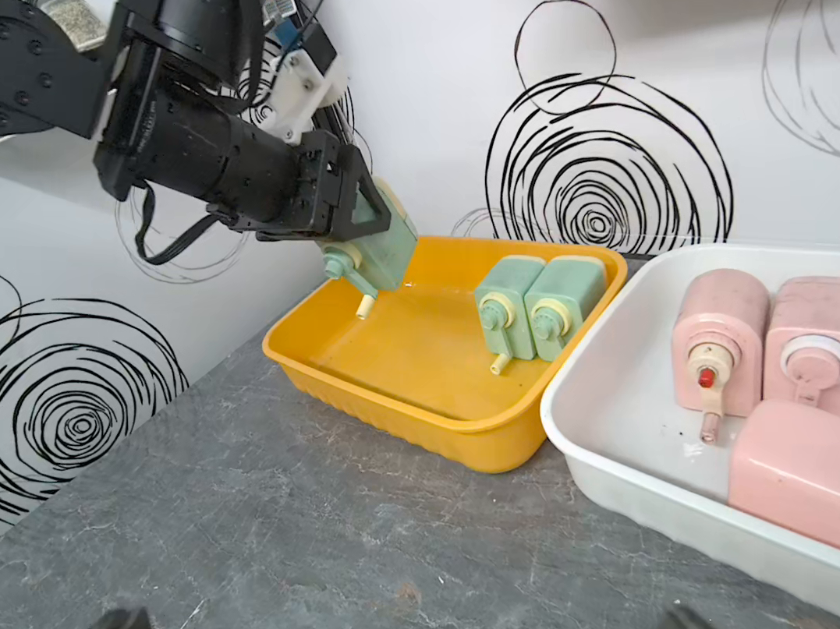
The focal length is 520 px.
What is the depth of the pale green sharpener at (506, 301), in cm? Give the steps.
Physical size: about 11.1 cm
Opposite edges: (499, 374), (512, 254)
Apparent size = sqrt((512 - 499)^2 + (374 - 254)^2) = 121 px
Distance = focal length * physical size / apparent size = 520 * 11.1 / 121 = 47.7 cm
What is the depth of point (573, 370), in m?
0.390
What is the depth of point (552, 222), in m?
0.711
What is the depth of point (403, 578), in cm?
38.7
